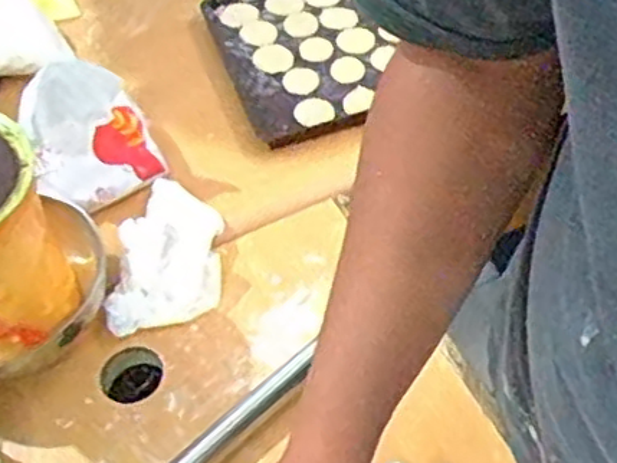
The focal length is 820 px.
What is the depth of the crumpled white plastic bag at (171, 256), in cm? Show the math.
Edges: (162, 177), (162, 326)
True size ≈ 12.6 cm
Size in the image = 326 - 177 = 149 px
Depth = focal length * true size / size in the image = 820 * 12.6 / 149 = 69.3 cm
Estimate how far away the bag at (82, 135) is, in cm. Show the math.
Edges: (49, 64), (114, 203)
True size ≈ 13.4 cm
Size in the image = sqrt((114 - 49)^2 + (203 - 64)^2) = 153 px
Depth = focal length * true size / size in the image = 820 * 13.4 / 153 = 71.8 cm
